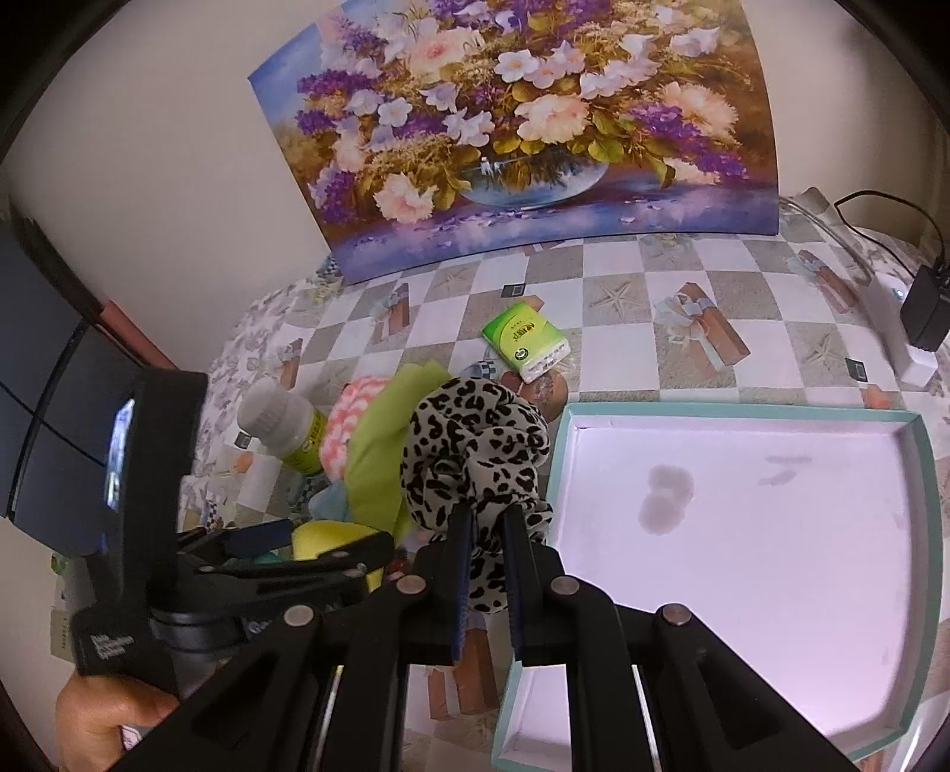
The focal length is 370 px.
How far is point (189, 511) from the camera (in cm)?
38.2
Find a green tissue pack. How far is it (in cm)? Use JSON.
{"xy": [523, 339], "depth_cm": 28.5}
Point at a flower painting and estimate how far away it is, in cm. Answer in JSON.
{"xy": [535, 119], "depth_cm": 27.8}
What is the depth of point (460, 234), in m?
0.407
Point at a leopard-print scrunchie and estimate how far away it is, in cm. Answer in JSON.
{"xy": [469, 452], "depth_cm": 13.2}
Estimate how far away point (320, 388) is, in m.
0.400
